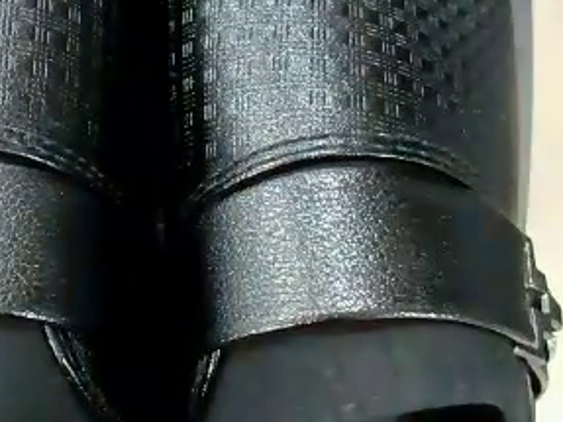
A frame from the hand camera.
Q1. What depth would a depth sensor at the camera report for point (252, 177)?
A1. The distance between the lens and point (252, 177) is 117 mm.

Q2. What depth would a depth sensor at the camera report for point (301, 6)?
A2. The distance between the lens and point (301, 6) is 121 mm.

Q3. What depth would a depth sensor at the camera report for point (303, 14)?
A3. The distance between the lens and point (303, 14) is 120 mm.

